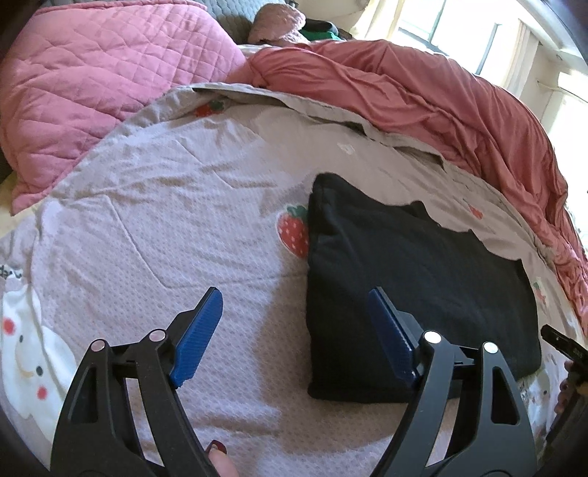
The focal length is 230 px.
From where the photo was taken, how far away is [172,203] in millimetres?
197

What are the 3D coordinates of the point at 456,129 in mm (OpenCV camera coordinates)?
(448, -289, 453)

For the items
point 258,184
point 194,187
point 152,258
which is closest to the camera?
point 152,258

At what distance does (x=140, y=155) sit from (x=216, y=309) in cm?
23.5

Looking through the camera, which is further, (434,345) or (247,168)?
(247,168)

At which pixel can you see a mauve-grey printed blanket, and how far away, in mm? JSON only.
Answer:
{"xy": [154, 220], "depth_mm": 178}

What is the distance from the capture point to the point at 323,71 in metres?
0.452

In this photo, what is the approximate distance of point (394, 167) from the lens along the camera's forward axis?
1.251 feet

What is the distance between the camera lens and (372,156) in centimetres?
38.4

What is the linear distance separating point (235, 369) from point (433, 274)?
193 mm

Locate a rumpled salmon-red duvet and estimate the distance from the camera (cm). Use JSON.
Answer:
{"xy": [441, 106], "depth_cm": 43.9}

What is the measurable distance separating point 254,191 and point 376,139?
356mm

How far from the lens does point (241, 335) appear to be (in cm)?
13.6

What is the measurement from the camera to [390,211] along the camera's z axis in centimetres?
24.6

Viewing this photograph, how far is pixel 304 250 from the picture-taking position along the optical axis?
202 millimetres

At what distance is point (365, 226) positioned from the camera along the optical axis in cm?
21.1

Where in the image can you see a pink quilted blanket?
(92,84)

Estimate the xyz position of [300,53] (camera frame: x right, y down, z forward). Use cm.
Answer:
(1.7, -48.9, 46.7)

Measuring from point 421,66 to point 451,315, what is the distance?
620 millimetres

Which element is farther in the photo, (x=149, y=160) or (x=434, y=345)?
(x=149, y=160)
